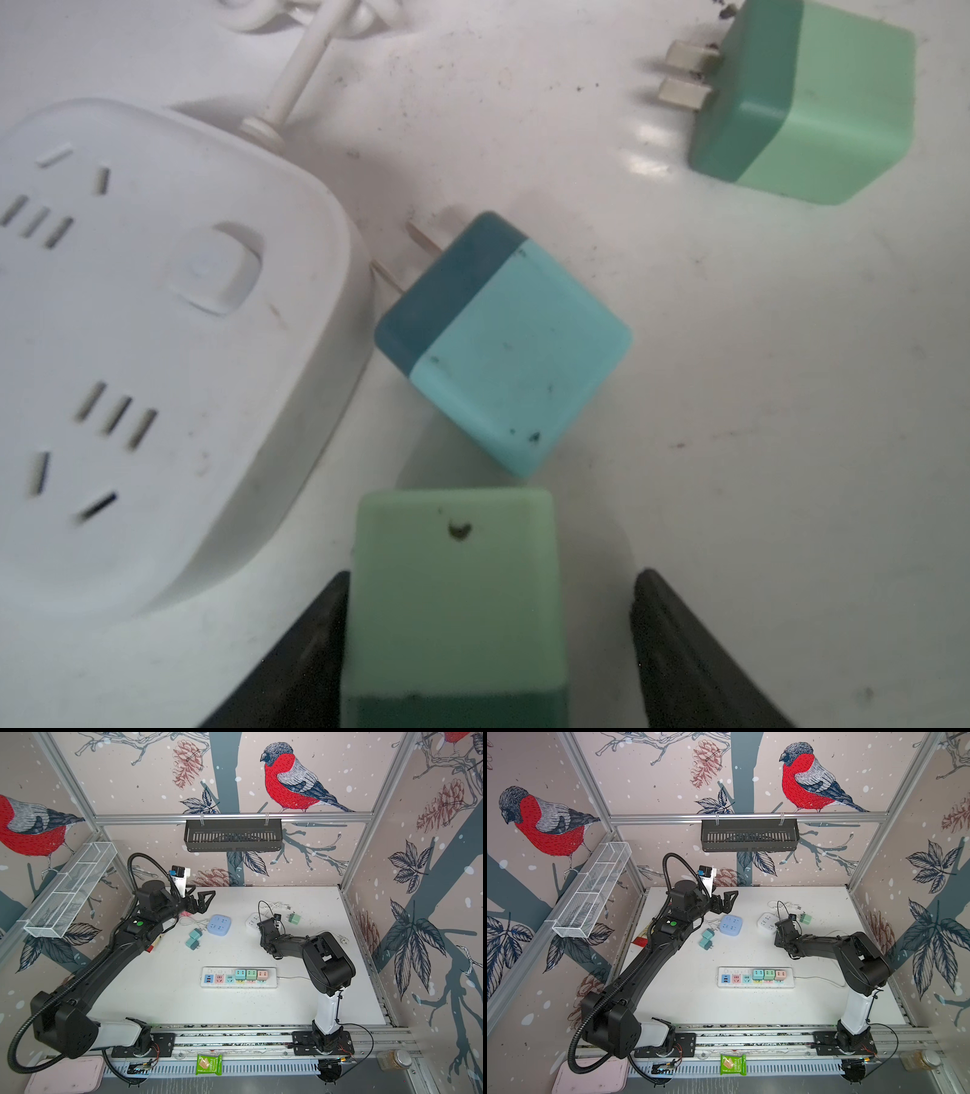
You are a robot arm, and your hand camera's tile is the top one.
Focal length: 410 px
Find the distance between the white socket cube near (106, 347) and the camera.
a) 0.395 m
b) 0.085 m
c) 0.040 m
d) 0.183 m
b
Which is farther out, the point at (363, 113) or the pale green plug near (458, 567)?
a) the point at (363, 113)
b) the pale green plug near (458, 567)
a
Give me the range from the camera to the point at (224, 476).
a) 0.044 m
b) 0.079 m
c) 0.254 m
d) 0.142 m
b
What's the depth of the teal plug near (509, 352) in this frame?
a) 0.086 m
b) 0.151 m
a
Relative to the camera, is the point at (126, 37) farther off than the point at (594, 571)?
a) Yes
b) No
a
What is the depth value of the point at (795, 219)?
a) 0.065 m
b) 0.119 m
b
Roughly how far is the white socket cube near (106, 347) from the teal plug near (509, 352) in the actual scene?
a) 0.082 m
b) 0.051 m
a
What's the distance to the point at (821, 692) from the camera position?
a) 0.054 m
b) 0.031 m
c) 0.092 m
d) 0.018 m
c
